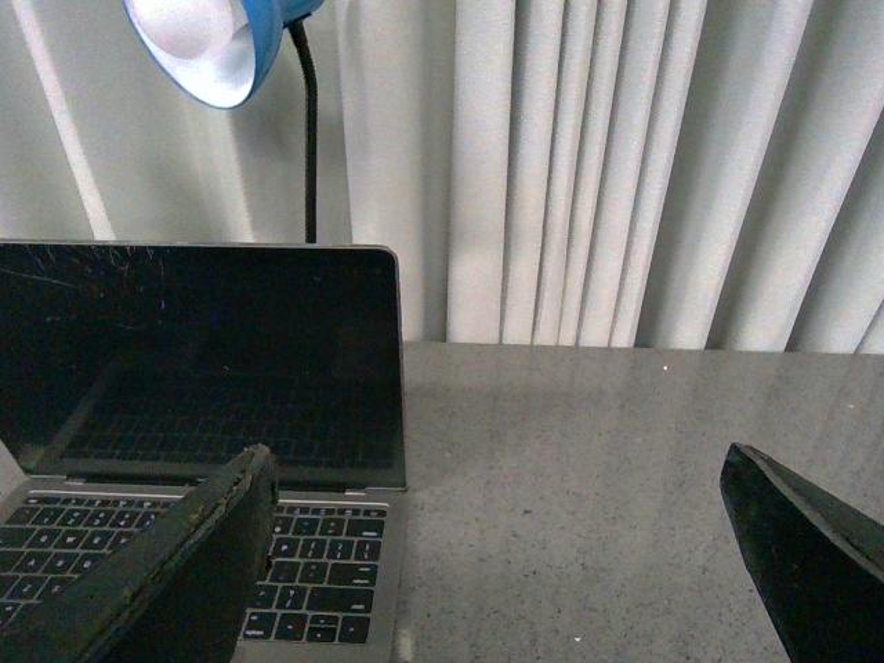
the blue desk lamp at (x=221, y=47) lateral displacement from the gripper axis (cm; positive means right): -15.1
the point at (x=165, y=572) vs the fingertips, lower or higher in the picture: lower
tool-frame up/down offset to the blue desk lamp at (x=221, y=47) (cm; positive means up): 5.6
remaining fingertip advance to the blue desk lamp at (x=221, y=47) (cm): 31.9
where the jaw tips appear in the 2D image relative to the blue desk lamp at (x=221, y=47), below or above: below
